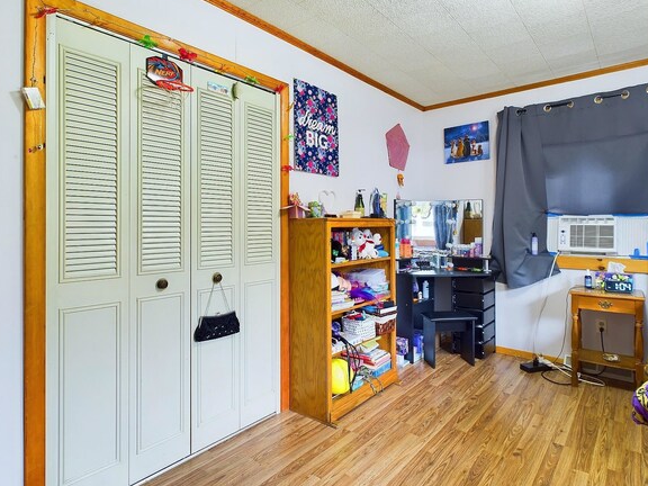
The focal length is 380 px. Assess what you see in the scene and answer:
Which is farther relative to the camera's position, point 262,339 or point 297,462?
point 262,339

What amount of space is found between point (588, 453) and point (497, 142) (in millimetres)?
2525

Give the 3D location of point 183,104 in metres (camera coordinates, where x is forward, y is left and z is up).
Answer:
(1.91, 0.71, 0.71)

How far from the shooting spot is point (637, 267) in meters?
2.81

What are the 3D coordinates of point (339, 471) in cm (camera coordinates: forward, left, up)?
(187, -8, -112)

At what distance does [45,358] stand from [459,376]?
8.80 feet

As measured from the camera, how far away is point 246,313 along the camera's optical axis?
2.24 metres

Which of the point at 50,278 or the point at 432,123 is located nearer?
the point at 50,278

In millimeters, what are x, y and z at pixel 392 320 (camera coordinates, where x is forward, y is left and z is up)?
(2783, -505, -567)

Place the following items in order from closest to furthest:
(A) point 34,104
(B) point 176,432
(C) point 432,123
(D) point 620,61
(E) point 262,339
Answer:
(A) point 34,104
(B) point 176,432
(E) point 262,339
(D) point 620,61
(C) point 432,123

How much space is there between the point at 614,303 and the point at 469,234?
1.28 m

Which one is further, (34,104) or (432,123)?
(432,123)

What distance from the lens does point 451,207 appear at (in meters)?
3.69

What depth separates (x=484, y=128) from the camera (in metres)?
3.54

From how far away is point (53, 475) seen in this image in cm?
153

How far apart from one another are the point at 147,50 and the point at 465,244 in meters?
3.00

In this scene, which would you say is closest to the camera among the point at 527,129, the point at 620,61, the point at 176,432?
the point at 176,432

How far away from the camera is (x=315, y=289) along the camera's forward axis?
7.62 ft

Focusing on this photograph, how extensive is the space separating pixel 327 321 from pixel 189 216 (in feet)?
3.25

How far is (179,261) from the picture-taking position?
192 cm

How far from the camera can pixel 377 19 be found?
7.30 feet

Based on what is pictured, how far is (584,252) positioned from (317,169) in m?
2.28

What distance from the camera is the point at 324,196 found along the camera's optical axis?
108 inches
